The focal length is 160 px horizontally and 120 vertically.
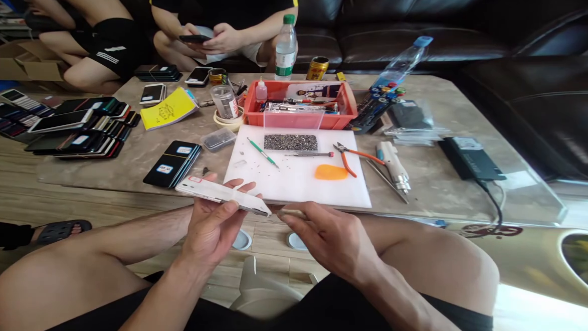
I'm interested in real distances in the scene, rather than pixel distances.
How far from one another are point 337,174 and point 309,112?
0.842 feet

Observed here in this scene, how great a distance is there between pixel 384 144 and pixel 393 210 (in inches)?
9.28

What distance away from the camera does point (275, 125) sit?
0.50 m

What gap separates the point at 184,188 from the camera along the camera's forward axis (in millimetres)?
188

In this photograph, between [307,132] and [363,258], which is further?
[307,132]

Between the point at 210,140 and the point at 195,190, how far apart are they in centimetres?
32.5

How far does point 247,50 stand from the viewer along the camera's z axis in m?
0.93

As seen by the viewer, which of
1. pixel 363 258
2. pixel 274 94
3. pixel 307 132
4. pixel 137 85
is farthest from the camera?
pixel 137 85

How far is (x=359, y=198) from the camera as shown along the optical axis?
1.343 ft

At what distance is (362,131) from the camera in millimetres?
546

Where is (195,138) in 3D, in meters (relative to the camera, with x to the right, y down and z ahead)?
(-0.332, -0.119, 0.464)

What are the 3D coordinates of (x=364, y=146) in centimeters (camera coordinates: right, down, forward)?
(20.4, -7.8, 53.1)

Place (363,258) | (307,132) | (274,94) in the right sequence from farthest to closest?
(274,94) > (307,132) > (363,258)

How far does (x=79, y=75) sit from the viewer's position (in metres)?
0.69

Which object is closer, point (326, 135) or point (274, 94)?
point (326, 135)

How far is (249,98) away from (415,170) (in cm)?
55.9

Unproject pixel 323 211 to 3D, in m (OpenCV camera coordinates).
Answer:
(0.036, 0.081, 0.229)

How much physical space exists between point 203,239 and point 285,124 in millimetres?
438

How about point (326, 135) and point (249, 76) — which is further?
point (249, 76)

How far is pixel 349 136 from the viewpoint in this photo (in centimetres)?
51.9

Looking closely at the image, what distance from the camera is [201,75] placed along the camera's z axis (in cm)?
79.5

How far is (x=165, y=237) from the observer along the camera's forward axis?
13.54 inches

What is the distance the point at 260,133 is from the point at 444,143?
0.56m
